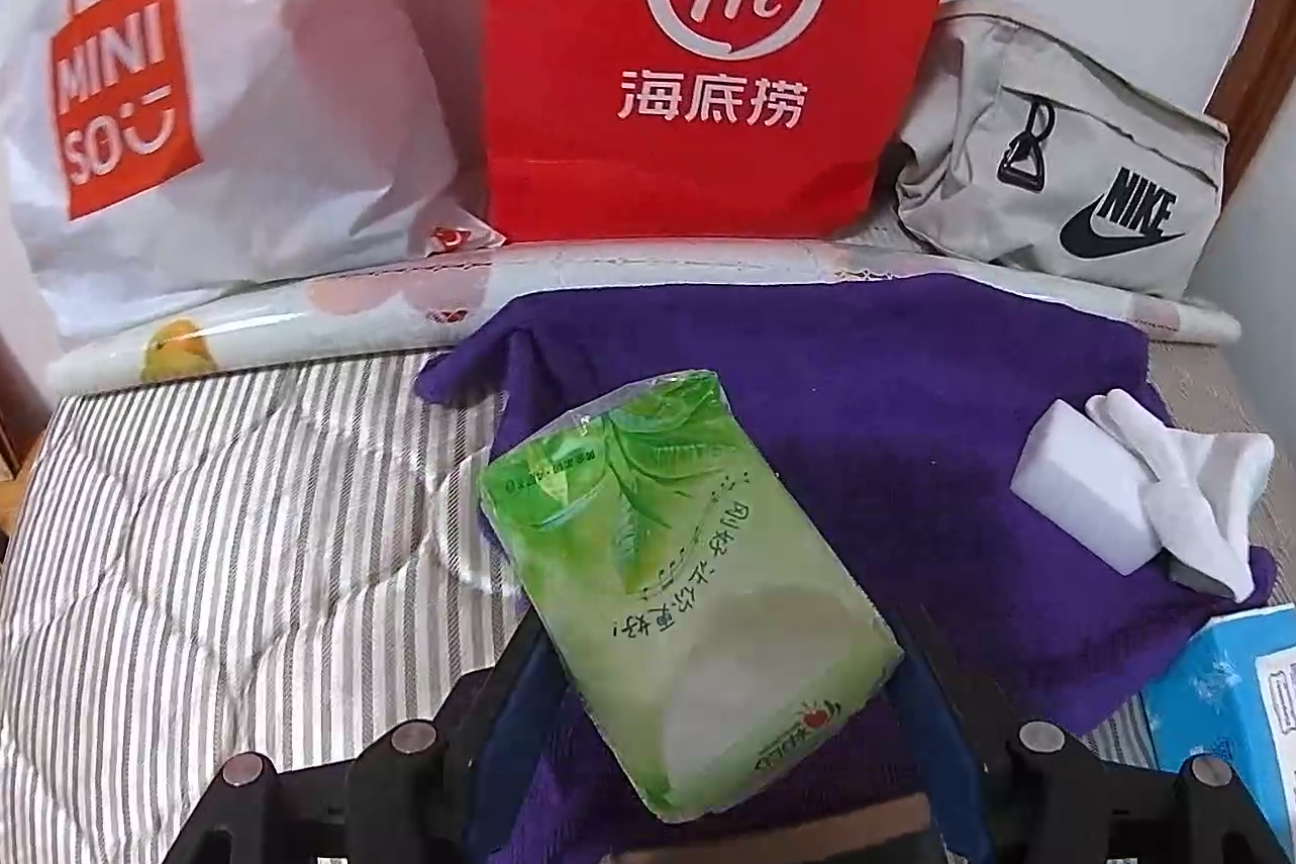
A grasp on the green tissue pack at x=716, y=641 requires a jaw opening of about 5.1 cm.
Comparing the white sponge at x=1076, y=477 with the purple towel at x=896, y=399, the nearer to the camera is the white sponge.
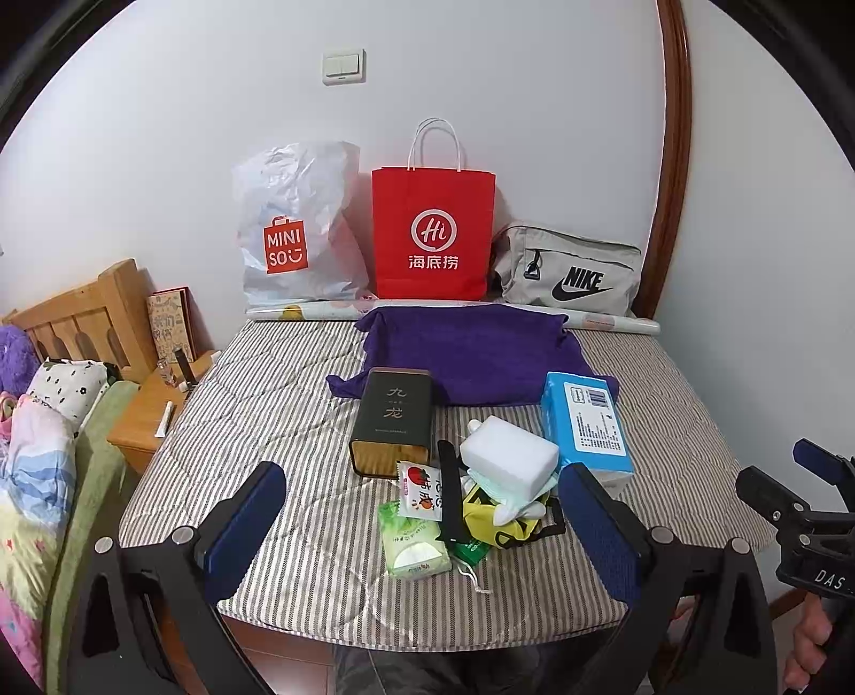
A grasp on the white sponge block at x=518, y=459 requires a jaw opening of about 5.5 cm.
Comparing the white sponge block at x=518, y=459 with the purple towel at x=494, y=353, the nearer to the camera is the white sponge block.
